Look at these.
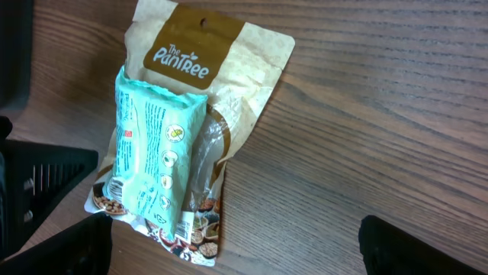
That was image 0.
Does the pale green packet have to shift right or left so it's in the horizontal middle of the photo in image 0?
Right
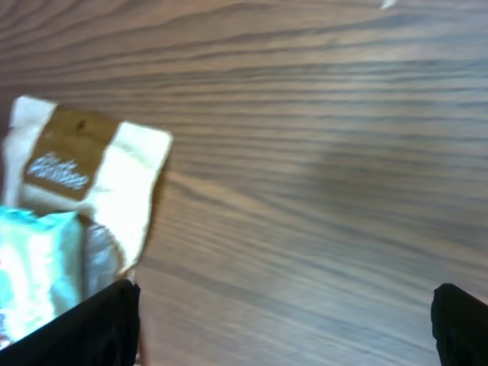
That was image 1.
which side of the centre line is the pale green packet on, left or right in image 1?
Left
